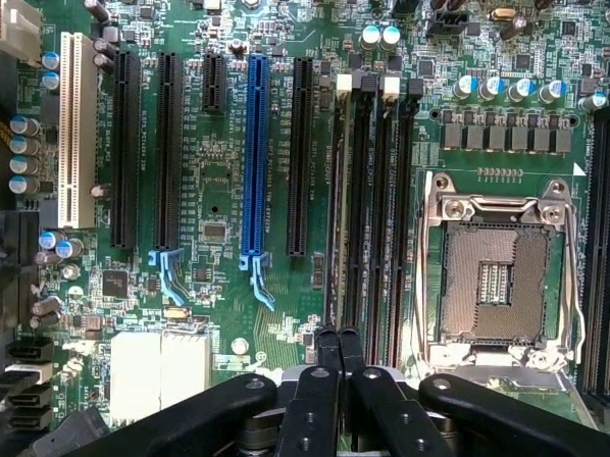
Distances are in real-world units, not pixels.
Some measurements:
Q1. How far is the spot at (x=112, y=83) away from the spot at (x=179, y=411)? Roughly is fine.
A1. about 6 inches

Q2. Which of the spot at (x=547, y=255) and the spot at (x=179, y=411) is at the front, depth-wise?
A2. the spot at (x=179, y=411)

Q3. Along the viewing direction, how far away is the spot at (x=301, y=226)? Roughly is fine.
A3. about 7 inches

Q4. Report the depth value at the spot at (x=79, y=4). Roughly is fine.
A4. about 7 inches

